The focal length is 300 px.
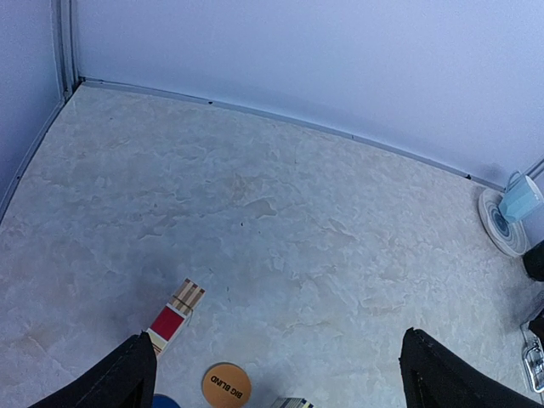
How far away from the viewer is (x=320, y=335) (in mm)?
320

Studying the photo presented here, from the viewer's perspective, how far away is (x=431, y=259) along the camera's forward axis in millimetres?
447

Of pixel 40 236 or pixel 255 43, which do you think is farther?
pixel 255 43

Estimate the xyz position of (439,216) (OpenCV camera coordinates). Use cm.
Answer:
(32.1, 2.2, 51.8)

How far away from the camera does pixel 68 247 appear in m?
0.28

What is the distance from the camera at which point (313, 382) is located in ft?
0.93

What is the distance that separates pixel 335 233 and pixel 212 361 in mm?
236

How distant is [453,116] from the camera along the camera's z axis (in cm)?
54.5

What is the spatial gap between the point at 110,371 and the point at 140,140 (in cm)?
38.3

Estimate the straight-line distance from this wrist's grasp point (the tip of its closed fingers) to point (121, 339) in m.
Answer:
0.23

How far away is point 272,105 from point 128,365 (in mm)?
515

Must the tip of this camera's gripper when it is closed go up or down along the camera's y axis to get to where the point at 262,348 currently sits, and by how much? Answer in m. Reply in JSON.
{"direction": "down", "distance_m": 0.100}

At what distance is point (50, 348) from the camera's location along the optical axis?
8.48 inches

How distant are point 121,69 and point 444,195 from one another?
68.3 cm

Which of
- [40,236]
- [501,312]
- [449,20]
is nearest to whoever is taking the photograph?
[40,236]

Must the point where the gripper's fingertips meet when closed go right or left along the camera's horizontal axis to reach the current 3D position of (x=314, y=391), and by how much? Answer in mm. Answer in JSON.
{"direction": "right", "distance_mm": 44}

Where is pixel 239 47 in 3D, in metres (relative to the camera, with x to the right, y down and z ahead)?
(-0.054, -0.252, 0.434)

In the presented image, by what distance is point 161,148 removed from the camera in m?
0.40

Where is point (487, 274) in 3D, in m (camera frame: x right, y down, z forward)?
(0.424, 0.137, 0.478)

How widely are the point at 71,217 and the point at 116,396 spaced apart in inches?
12.01

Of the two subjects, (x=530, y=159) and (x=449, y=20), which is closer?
(x=449, y=20)

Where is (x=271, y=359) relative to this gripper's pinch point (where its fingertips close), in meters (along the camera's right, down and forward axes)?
(-0.003, 0.112, 0.194)

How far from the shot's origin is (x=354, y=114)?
0.55 metres

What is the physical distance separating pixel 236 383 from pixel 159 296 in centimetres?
12.0

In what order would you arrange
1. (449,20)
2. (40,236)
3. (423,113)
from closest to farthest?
(40,236) → (449,20) → (423,113)

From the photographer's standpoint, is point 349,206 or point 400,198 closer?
point 349,206

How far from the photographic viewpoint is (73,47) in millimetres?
381
